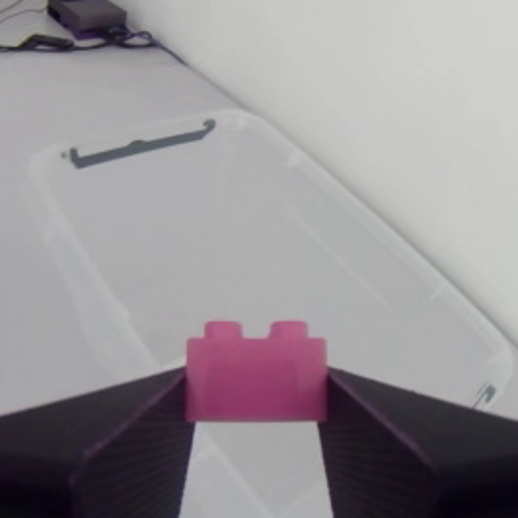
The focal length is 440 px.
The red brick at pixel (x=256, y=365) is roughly 2.0 centimeters across.
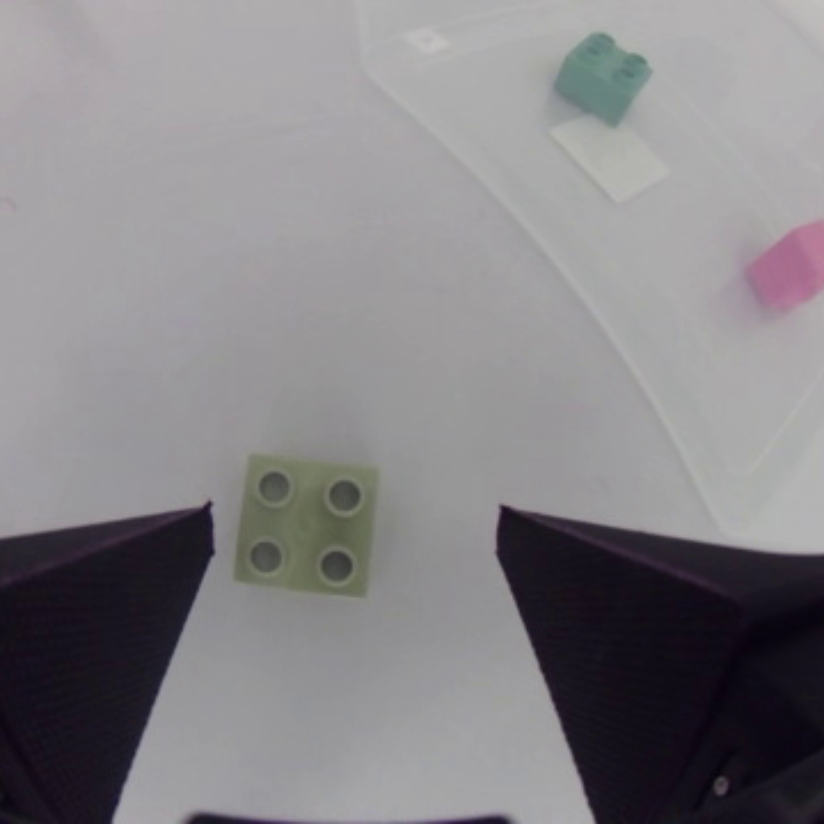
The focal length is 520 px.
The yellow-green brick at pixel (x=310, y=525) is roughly 3.0 centimeters across.
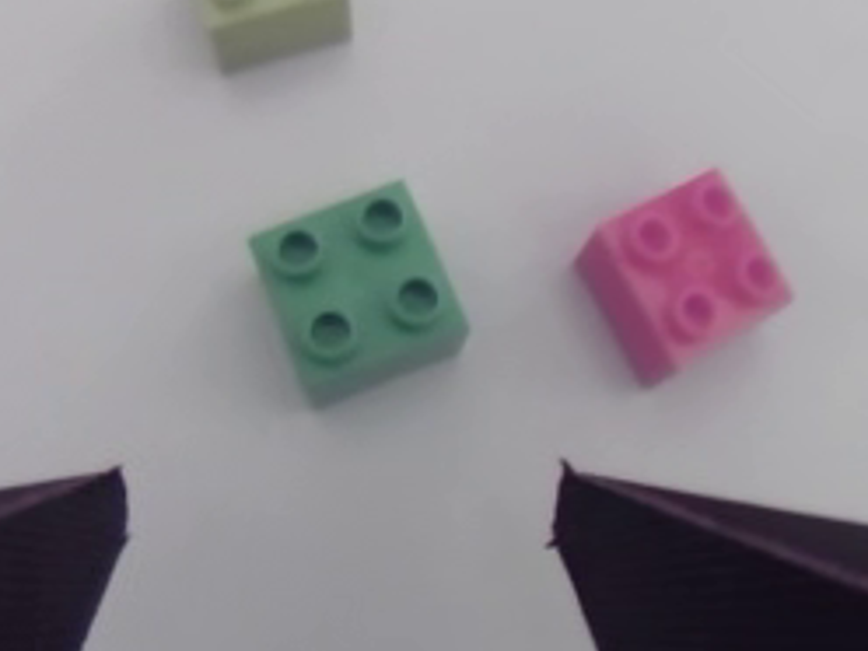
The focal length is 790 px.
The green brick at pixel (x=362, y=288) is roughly 3.1 centimeters across.
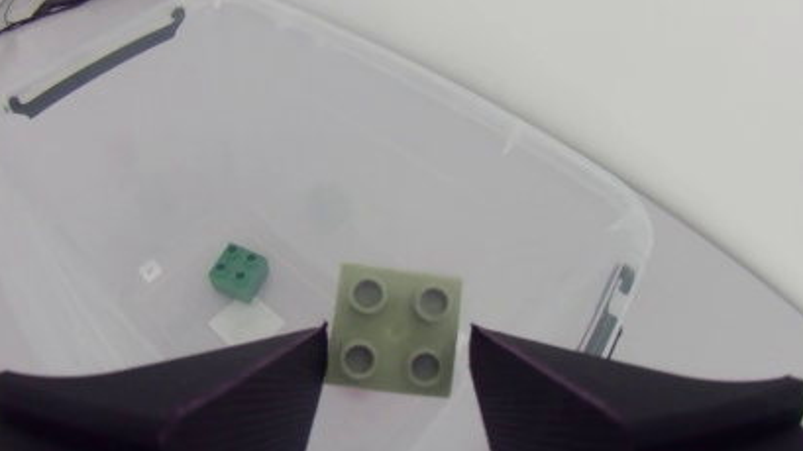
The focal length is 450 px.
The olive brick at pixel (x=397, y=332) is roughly 3.5 centimeters across.
